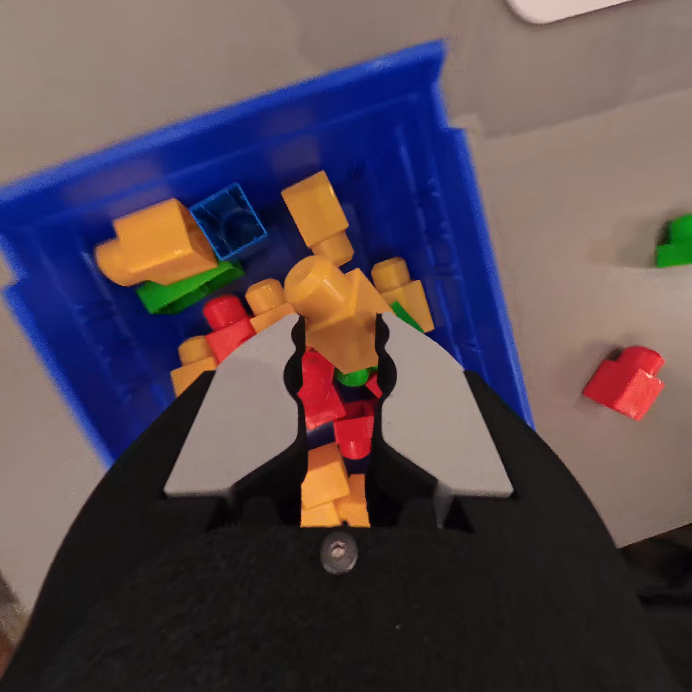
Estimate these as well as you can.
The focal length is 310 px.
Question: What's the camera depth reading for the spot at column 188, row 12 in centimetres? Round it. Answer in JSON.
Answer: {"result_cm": 19}

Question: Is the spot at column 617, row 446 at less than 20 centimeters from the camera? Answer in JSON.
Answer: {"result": false}

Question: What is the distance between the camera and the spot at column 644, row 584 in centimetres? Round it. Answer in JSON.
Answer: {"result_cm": 41}

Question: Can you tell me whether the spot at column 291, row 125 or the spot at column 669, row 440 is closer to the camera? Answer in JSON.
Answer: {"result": "spot at column 291, row 125"}

